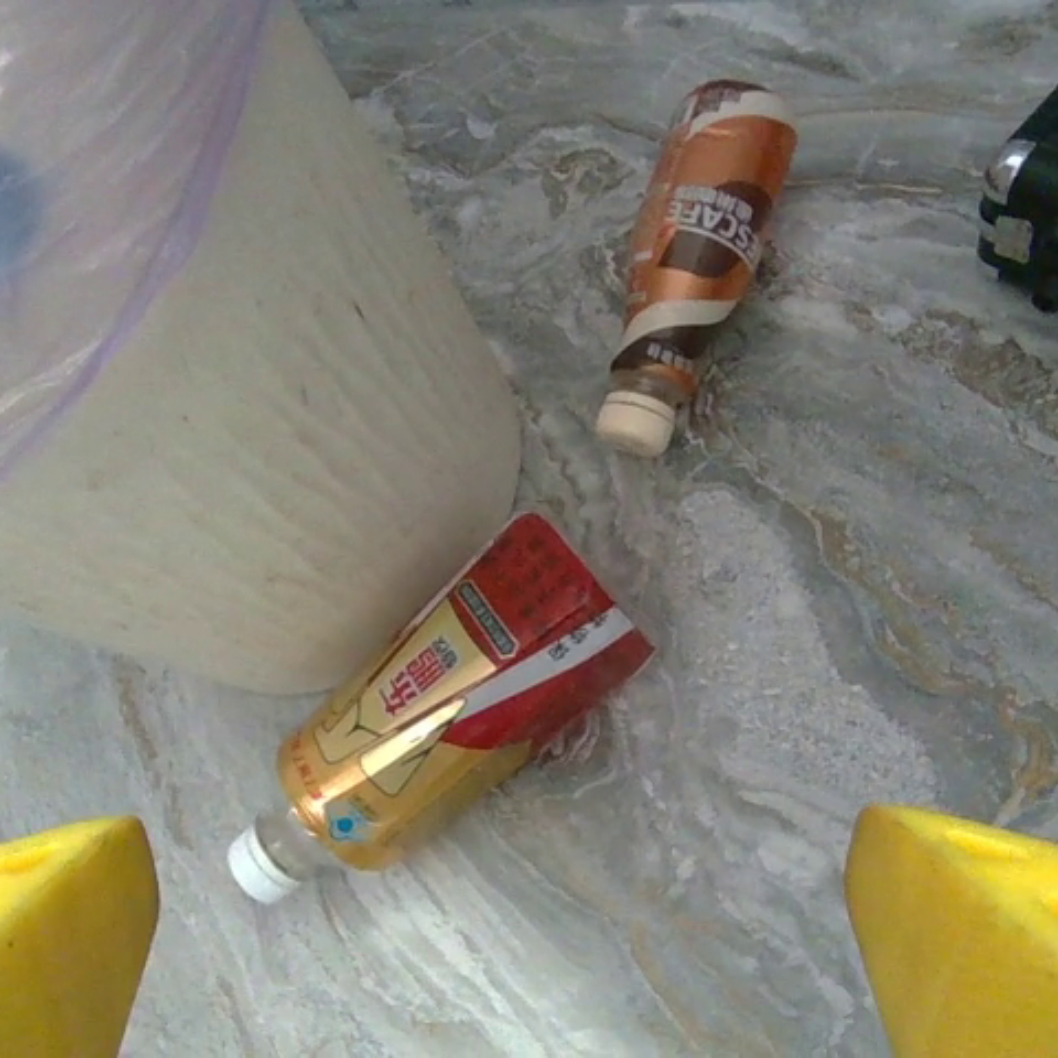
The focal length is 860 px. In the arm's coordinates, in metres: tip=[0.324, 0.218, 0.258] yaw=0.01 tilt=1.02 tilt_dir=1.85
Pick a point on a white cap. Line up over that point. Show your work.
White cap: at (633, 424)
Going straight down, the gripper lands at: (787, 962)
Offset right in the picture: about -0.021 m
Offset up in the picture: about 0.202 m
Picture right, in the arm's axes = (cos(yaw), sin(yaw)) = (cos(0.01), sin(0.01)) = (1.000, 0.010)
Picture up, in the arm's axes = (-sin(yaw), cos(yaw)) = (-0.010, 1.000)
Move = offset right * picture right + offset up * picture up = -0.021 * (1.000, 0.010) + 0.202 * (-0.010, 1.000) = (-0.023, 0.202) m
Goal = tip + move = (0.324, 0.218) + (-0.023, 0.202) = (0.301, 0.420) m
Distance to move = sqrt((-0.023)^2 + 0.202^2) = 0.203 m
Lined up before the move (within 0.02 m)? 0.203 >= 0.02, so no
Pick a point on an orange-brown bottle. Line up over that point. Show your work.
Orange-brown bottle: at (726, 155)
Going straight down, the gripper lands at: (787, 962)
Offset right in the picture: about 0.039 m (measured parallel to the ground, though from here the point appears left of the landing spot)
Offset up in the picture: about 0.303 m
Picture right, in the arm's axes = (cos(yaw), sin(yaw)) = (cos(0.01), sin(0.01)) = (1.000, 0.010)
Picture up, in the arm's axes = (-sin(yaw), cos(yaw)) = (-0.010, 1.000)
Move = offset right * picture right + offset up * picture up = 0.039 * (1.000, 0.010) + 0.303 * (-0.010, 1.000) = (0.036, 0.303) m
Goal = tip + move = (0.324, 0.218) + (0.036, 0.303) = (0.360, 0.521) m
Distance to move = sqrt(0.036^2 + 0.303^2) = 0.305 m
Lined up before the move (within 0.02 m)? 0.305 >= 0.02, so no
